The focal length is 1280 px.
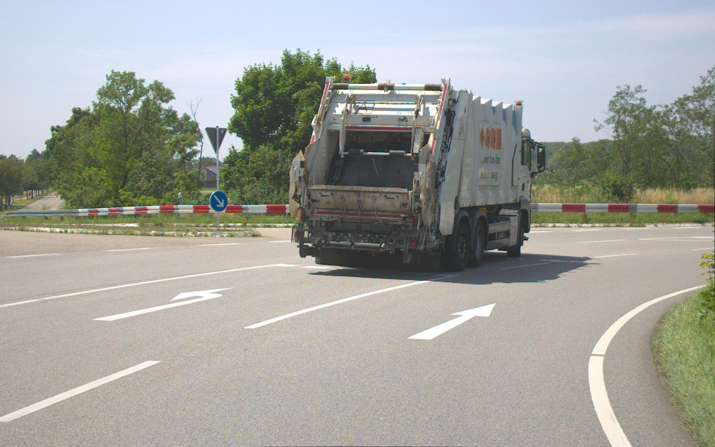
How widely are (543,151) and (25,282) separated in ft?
49.4

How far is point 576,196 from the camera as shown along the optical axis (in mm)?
53986

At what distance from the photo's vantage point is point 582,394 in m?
10.1

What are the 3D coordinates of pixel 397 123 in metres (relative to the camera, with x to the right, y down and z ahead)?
(0.77, -1.72, 23.22)

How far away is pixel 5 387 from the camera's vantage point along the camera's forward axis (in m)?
9.70

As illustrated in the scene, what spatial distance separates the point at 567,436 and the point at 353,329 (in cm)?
611

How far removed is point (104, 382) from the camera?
10.1 metres

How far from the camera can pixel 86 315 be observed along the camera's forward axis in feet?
49.0

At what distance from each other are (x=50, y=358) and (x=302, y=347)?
251 cm

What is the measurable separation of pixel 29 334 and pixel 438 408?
5.48 metres

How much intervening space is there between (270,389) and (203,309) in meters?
6.29

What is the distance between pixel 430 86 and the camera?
2324cm

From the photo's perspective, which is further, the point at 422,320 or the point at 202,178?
the point at 202,178

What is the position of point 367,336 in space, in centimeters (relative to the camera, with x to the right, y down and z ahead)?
(13, 125, 1361)

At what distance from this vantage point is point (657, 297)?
19.9 meters

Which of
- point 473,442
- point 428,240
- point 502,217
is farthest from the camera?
point 502,217

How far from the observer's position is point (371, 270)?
23.7m

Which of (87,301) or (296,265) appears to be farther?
(296,265)

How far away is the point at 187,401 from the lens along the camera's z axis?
927 cm

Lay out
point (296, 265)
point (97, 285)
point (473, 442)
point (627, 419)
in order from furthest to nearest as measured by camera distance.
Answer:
point (296, 265) → point (97, 285) → point (627, 419) → point (473, 442)

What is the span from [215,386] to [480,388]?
211 cm

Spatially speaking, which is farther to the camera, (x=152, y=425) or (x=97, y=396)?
(x=97, y=396)

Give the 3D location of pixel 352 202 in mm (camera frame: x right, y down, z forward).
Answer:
(-52, -297, 22513)
